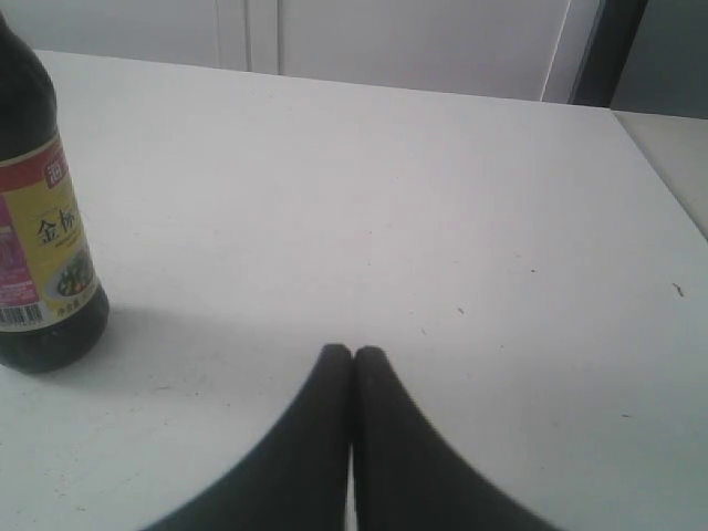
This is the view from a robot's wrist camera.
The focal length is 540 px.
<question>Which is closer to where the photo was taken from, the surface at <436, 85> or the surface at <425, 133>? Use a full sentence.</question>
<answer>Out of the surface at <436, 85> and the surface at <425, 133>, closest to the camera is the surface at <425, 133>.</answer>
<question>Say which is nearer to the lens: the surface at <417, 226> or the surface at <528, 468>. Use a full sentence.</question>
<answer>Weighing the surface at <417, 226> against the surface at <528, 468> for camera distance, the nearer is the surface at <528, 468>.</answer>
<question>Next: the surface at <252, 319> or the surface at <306, 43>, which is closer to the camera? Use a full sentence.</question>
<answer>Between the surface at <252, 319> and the surface at <306, 43>, the one that comes first in depth is the surface at <252, 319>.</answer>
<question>Need depth of the surface at <186, 92> from the camera. Use a full sentence.</question>
<answer>The surface at <186, 92> is at a depth of 0.638 m.</answer>
<question>How far is the surface at <436, 85> from the surface at <417, 226>? Use a full sentence.</question>
<answer>The real-world distance between the surface at <436, 85> and the surface at <417, 226> is approximately 0.581 m.</answer>
